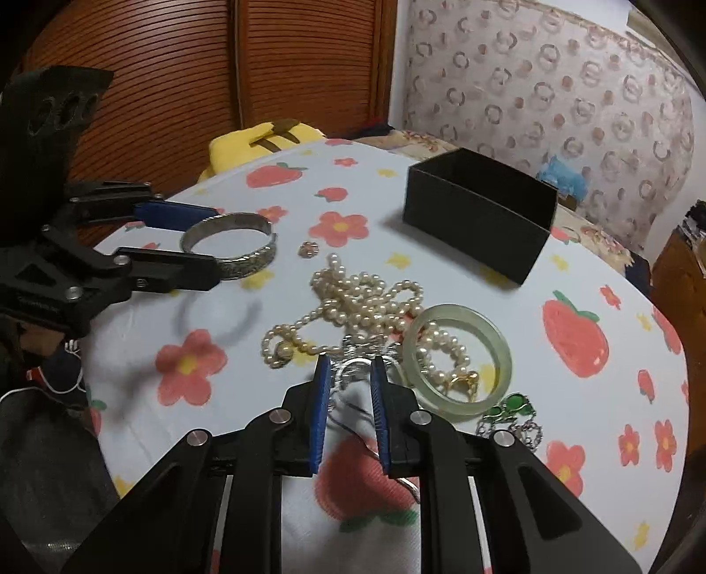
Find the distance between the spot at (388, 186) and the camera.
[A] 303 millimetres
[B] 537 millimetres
A
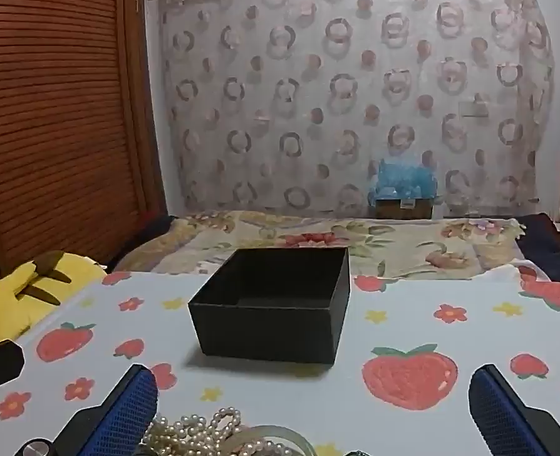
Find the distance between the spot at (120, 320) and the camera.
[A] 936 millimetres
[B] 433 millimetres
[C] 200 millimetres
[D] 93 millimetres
B
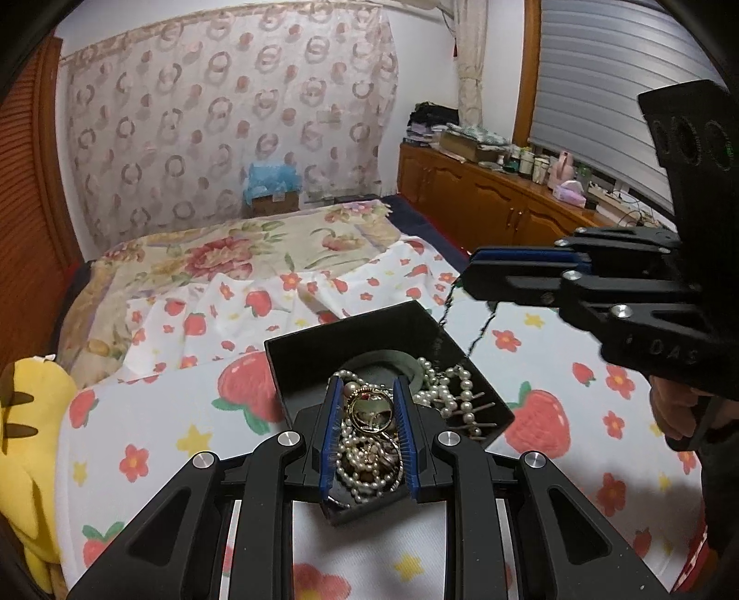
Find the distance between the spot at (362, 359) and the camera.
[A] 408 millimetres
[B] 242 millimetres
B
